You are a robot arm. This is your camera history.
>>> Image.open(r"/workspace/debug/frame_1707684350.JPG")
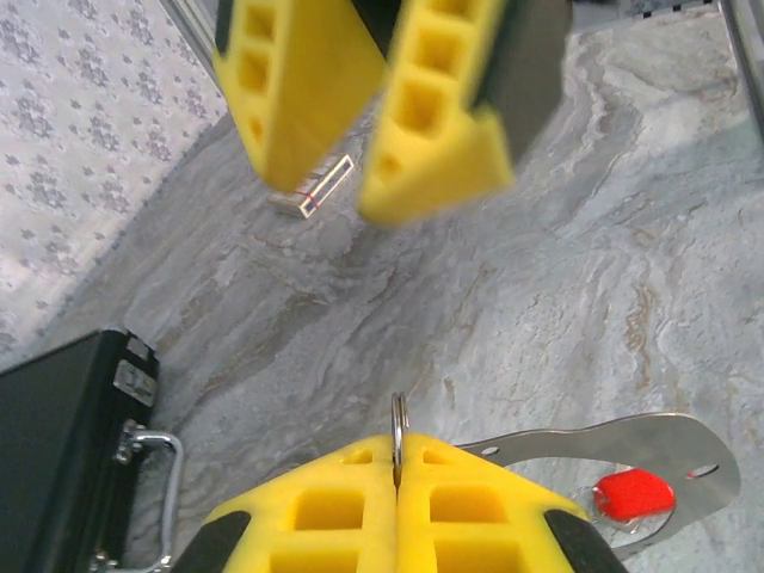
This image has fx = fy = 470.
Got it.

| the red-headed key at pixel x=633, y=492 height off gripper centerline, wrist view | down 12.0 cm |
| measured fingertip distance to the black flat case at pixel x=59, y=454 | 32.5 cm |
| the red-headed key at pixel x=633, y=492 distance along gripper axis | 9.7 cm |
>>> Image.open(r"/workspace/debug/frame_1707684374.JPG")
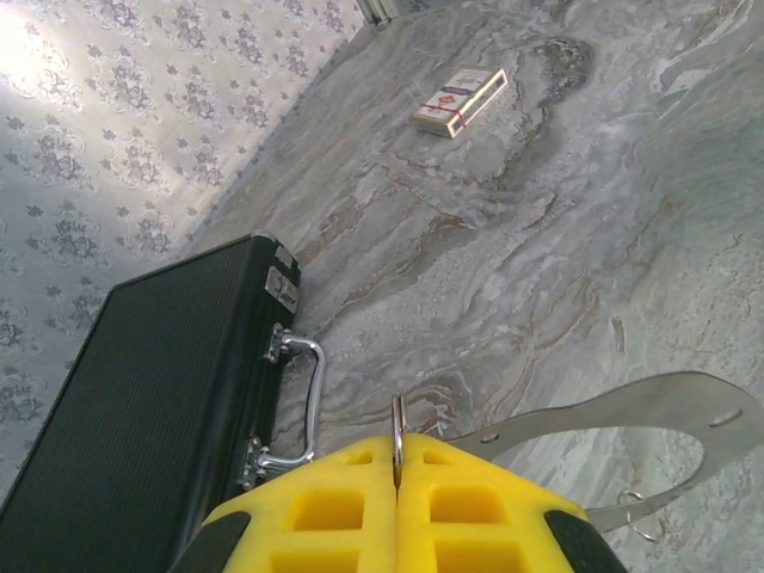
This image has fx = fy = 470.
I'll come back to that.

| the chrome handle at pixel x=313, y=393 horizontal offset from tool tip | left 5.9 cm |
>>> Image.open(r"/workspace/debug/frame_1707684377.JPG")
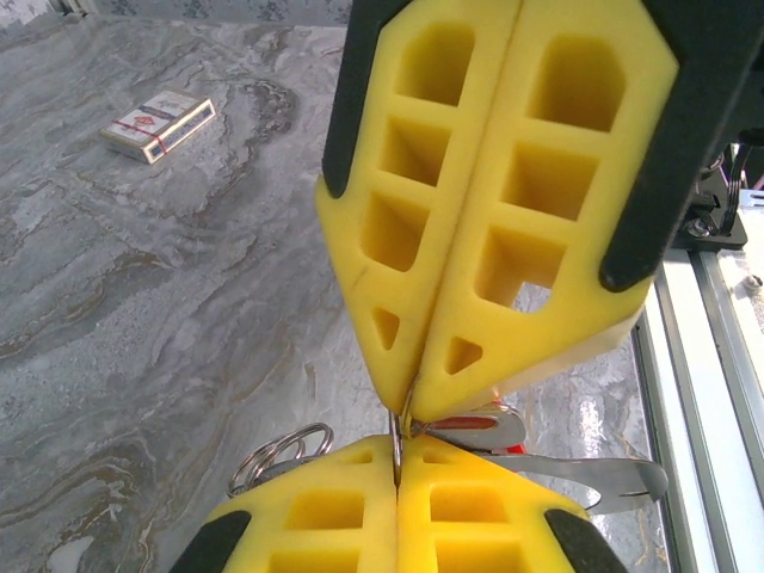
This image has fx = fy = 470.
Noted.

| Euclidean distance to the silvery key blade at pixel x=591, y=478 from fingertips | 5.3 cm |
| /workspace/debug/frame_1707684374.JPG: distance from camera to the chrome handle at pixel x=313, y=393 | 34.7 cm |
